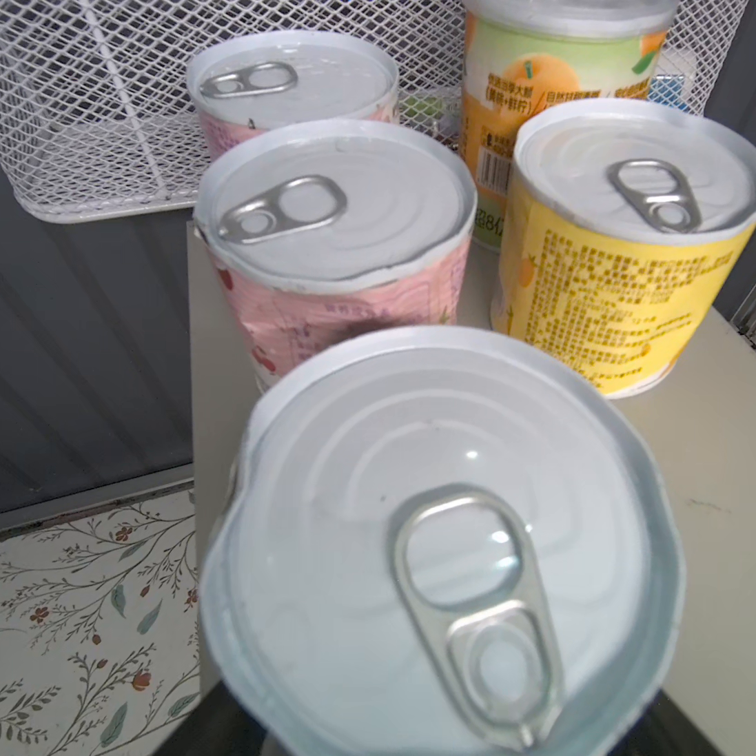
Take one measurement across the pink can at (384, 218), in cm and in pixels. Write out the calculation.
True size ≈ 7.2 cm
Opposite edges: (220, 276), (474, 187)
Size in the image = √((474 − 220)² + (276 − 187)²) = 269 px
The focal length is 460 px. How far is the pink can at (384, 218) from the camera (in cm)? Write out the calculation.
Distance = focal length × true size ÷ size in the image = 460 × 7.2 ÷ 269 = 12.3 cm
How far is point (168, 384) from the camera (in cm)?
47.8
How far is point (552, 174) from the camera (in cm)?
13.8
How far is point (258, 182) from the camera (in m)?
0.129
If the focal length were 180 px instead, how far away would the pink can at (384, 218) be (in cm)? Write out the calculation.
Distance = focal length × true size ÷ size in the image = 180 × 7.2 ÷ 269 = 4.8 cm
